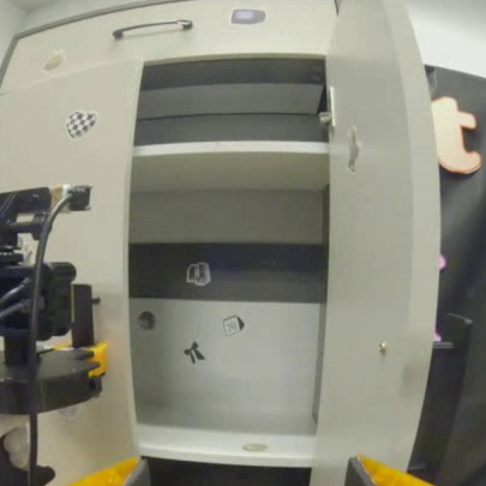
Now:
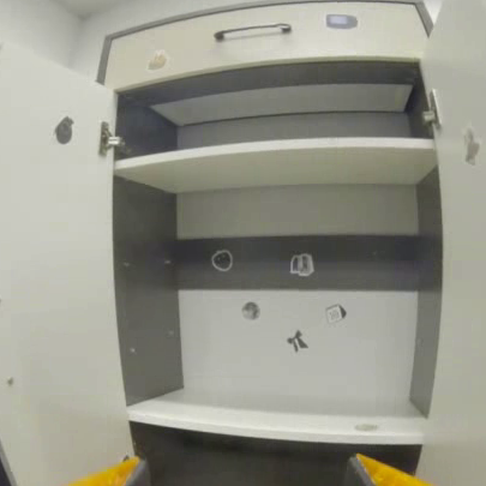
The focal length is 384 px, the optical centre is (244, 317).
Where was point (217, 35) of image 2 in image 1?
[116, 33]
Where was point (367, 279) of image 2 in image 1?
[266, 289]
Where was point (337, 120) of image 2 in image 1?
[243, 123]
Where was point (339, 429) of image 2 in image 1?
[226, 448]
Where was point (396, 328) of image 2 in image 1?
[295, 341]
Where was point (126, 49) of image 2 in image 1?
[28, 49]
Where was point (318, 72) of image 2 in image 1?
[217, 72]
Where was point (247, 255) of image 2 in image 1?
[143, 262]
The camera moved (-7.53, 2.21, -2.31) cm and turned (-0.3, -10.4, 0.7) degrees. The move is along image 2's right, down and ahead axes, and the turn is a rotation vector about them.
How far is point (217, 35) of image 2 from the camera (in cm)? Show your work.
Same point in image 1: (116, 33)
Lens distortion: too large to triangulate
Depth by eye ≈ 43.3 cm
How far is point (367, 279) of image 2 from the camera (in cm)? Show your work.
Same point in image 1: (266, 289)
Lens distortion: too large to triangulate
Depth by eye ≈ 75.4 cm
